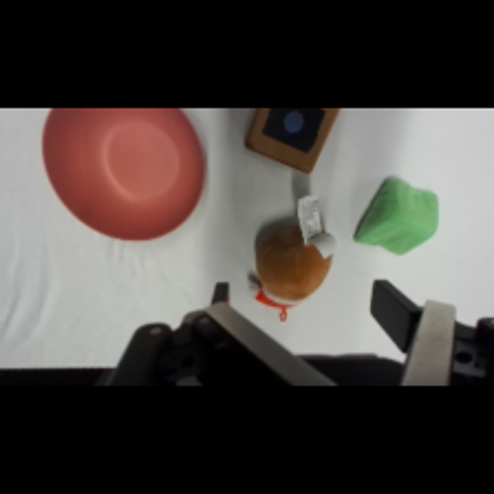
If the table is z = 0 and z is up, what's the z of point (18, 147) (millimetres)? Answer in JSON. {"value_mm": 0}
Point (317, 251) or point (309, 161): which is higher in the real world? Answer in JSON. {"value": "point (317, 251)"}
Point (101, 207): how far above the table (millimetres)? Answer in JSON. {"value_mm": 30}
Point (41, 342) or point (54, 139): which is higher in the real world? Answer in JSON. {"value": "point (54, 139)"}
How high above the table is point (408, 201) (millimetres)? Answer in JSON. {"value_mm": 40}
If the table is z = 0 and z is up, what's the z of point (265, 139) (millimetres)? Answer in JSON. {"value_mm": 36}
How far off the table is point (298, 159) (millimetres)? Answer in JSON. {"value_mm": 36}
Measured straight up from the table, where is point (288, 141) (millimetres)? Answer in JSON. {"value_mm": 36}
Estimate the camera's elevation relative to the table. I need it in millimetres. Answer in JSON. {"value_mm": 364}
